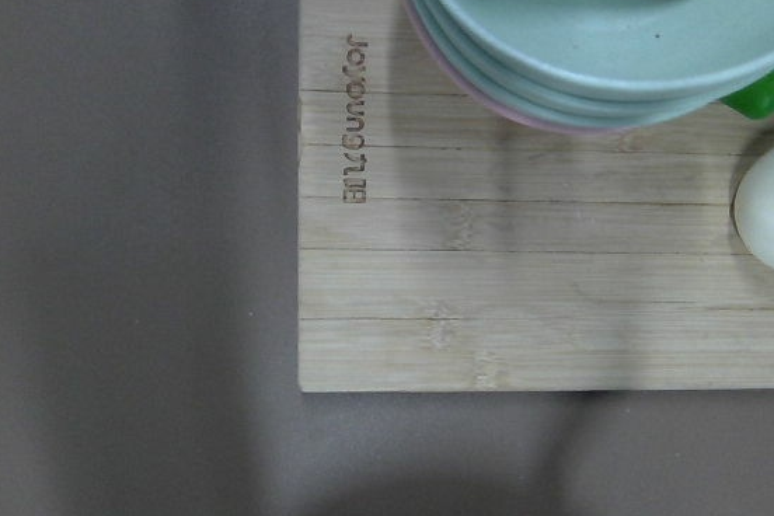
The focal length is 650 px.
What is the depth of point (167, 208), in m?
0.292
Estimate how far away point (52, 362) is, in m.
0.295
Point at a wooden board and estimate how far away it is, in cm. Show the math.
Location: (511, 257)
Endpoints: (300, 152), (760, 152)
Span in pixels = 760 - 300 = 460 px
Real span ≈ 20.6 cm
Depth = focal length * real span / span in pixels = 650 * 20.6 / 460 = 29.1 cm
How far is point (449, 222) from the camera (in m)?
0.285
